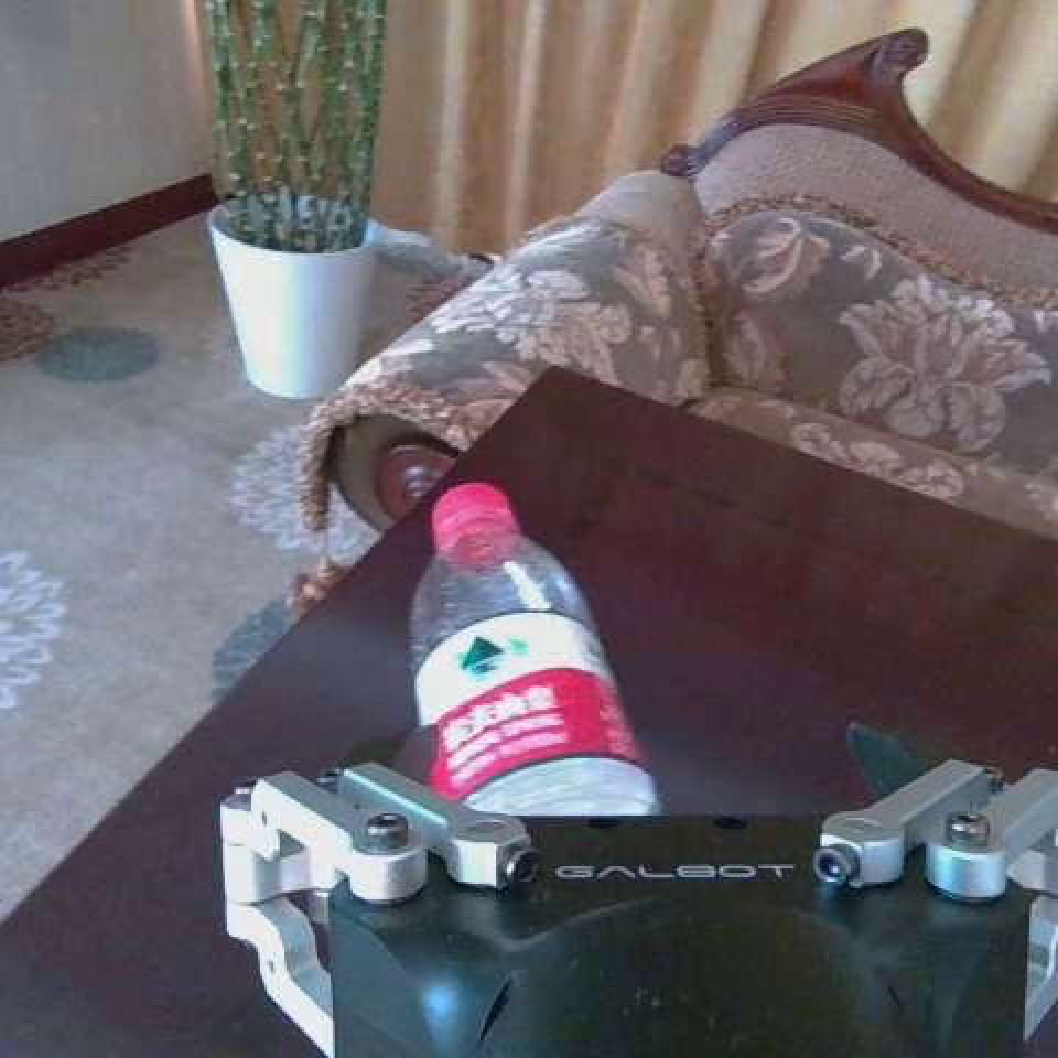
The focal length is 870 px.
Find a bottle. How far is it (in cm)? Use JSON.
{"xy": [514, 684], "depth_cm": 25.4}
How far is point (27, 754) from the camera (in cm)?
117.0
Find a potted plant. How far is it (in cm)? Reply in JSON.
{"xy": [298, 65], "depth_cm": 158.0}
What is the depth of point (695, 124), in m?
2.025
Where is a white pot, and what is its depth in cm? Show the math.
Pixel: (298, 307)
Edge pixels: (228, 298), (366, 313)
Span in the image = √((366 − 228)² + (313 − 298)²) = 139 px
Real span ≈ 27.5 cm
Depth = focal length × real span / span in the image = 870 × 27.5 / 139 = 172.1 cm
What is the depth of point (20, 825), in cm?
109.6
